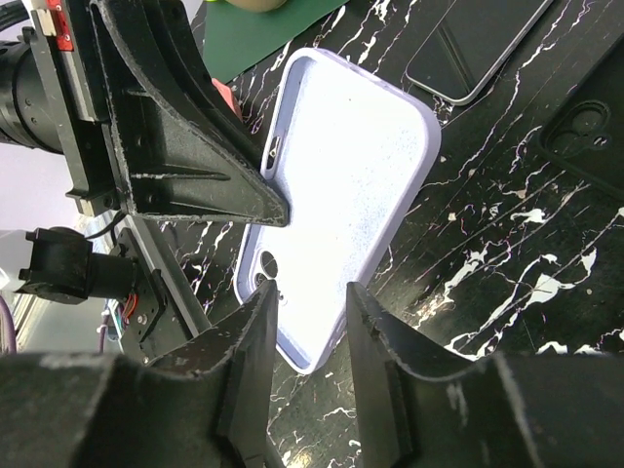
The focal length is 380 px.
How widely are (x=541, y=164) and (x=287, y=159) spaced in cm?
18.2

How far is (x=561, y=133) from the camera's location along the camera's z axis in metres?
0.250

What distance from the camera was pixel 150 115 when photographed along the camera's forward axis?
0.181 metres

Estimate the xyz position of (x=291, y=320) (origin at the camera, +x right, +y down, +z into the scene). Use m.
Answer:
(-0.013, 0.044, 0.207)

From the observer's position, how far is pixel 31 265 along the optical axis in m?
0.439

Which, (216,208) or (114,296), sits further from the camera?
(114,296)

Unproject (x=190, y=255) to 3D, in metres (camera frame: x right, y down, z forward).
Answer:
(-0.163, 0.023, 0.498)

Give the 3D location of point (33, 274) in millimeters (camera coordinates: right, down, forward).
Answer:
(-327, 42, 437)

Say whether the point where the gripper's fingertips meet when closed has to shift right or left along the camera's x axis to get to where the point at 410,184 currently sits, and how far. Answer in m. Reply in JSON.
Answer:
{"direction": "right", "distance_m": 0.035}

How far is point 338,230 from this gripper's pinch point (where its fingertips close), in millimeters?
32

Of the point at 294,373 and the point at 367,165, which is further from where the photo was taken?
the point at 294,373

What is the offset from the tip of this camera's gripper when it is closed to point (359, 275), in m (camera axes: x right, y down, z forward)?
(0.020, -0.004, 0.012)

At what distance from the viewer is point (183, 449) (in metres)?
0.055

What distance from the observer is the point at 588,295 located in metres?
0.224

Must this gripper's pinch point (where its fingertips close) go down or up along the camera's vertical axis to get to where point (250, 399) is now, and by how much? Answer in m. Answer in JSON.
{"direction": "down", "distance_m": 0.018}

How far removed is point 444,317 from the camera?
27.5cm

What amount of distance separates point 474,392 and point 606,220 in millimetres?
248

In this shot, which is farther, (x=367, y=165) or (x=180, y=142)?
(x=180, y=142)

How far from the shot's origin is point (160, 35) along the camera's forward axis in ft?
0.593

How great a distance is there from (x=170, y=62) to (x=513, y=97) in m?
0.235

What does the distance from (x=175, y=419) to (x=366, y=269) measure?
0.379 feet

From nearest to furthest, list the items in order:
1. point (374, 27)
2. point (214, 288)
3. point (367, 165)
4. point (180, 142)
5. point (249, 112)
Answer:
1. point (367, 165)
2. point (180, 142)
3. point (374, 27)
4. point (214, 288)
5. point (249, 112)

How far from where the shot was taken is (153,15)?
0.177 m

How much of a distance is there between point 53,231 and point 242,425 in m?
0.499

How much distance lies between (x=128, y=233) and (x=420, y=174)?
0.586m

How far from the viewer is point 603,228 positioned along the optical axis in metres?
0.227

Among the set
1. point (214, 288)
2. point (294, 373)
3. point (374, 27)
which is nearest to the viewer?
point (294, 373)
